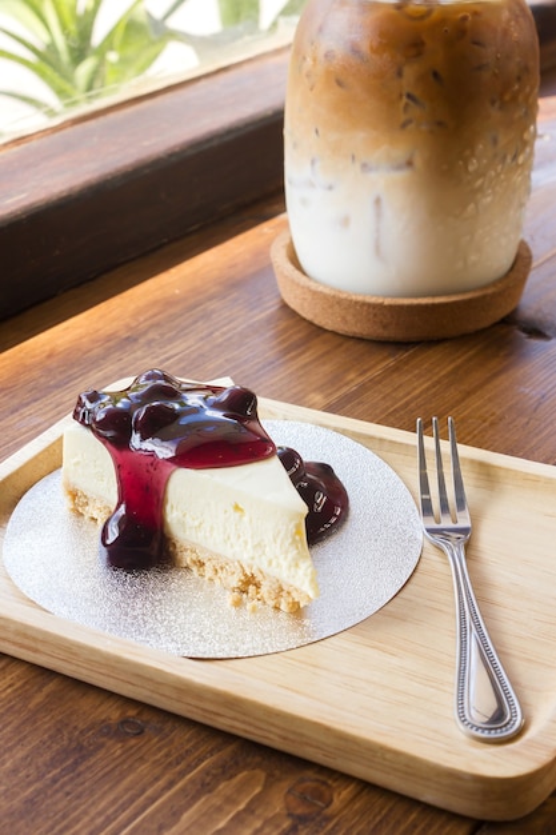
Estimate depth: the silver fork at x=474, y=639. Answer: 23.5 inches.
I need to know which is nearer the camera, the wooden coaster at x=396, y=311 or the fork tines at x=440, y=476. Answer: The fork tines.
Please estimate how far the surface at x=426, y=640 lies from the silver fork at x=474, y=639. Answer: 0.7 inches.
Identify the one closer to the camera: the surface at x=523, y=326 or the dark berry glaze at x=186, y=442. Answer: The dark berry glaze at x=186, y=442.
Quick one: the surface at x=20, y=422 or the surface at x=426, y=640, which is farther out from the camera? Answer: The surface at x=20, y=422.
